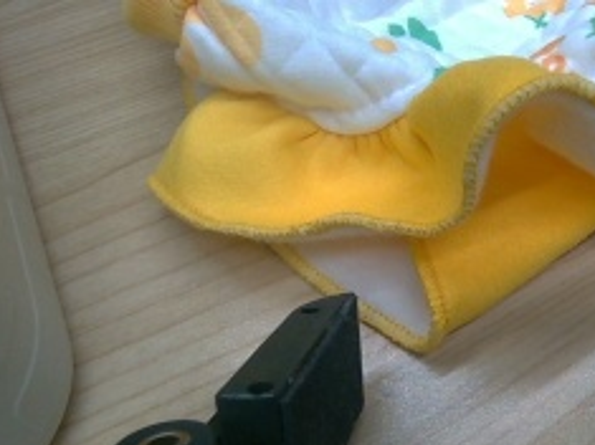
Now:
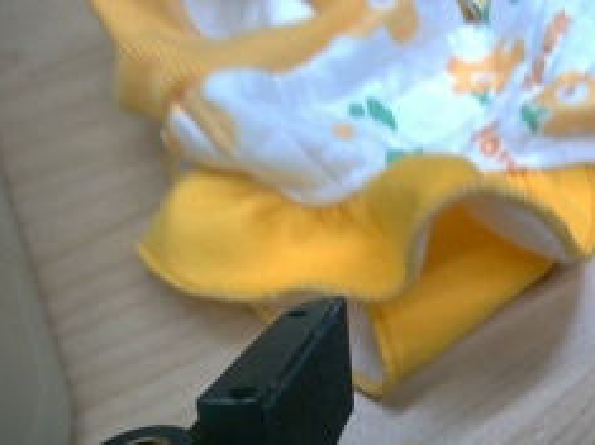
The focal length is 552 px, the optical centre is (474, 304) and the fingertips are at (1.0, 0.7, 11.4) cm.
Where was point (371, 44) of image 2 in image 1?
out of view
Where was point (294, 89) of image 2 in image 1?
[327, 5]
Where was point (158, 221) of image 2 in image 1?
[172, 149]
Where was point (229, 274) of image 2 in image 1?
[252, 208]
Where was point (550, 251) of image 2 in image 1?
out of view
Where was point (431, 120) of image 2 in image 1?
[482, 43]
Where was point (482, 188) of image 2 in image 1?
[564, 83]
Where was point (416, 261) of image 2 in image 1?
[477, 180]
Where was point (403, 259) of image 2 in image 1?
[460, 178]
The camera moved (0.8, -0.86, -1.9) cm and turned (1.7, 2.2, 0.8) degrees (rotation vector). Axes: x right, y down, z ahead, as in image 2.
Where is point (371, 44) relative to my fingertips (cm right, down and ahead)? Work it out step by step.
Same point in image 1: out of view, so can't triangulate
Depth ≈ 15.4 cm
Right of the camera = (x − centre x) × depth ÷ focal length = (371 − 474) × 15.4 ÷ 552 = -2.9 cm
Down from the camera = (y − centre y) × depth ÷ focal length = (44 − 304) × 15.4 ÷ 552 = -7.3 cm
Offset = (right, down, depth) − fingertips = (-2.9, -7.3, 15.4) − (1.0, 0.7, 11.4) = (-3.9, -8.0, 4.0) cm
Would the fingertips close on that exact spot? no
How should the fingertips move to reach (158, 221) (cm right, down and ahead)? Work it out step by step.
Same point in image 1: (172, 149)
Lens distortion: small
Without the rotation = (172, 149) rotated by (-1.7, -2.2, -0.8) degrees = (144, 168)
Shift in y = 168 − 221 = -53 px
Pixels from centre = 168 − 304 = -136 px
Depth = (focal length × move down − pixels from centre × move ahead) ÷ shift = (552 × (-0.86) − (-136) × (-1.9)) ÷ (-53) = (-474.72 − 258.4) ÷ (-53) = -733.12 ÷ (-53) = 13.8 cm
Right of the camera = (x − centre x) × depth ÷ focal length = (158 − 474) × 13.8 ÷ 552 = -7.9 cm
Down from the camera = (y − centre y) × depth ÷ focal length = (221 − 304) × 13.8 ÷ 552 = -2.1 cm
Offset = (right, down, depth) − fingertips = (-7.9, -2.1, 13.8) − (1.0, 0.7, 11.4) = (-8.9, -2.8, 2.4) cm
Would the fingertips close on that exact spot? no
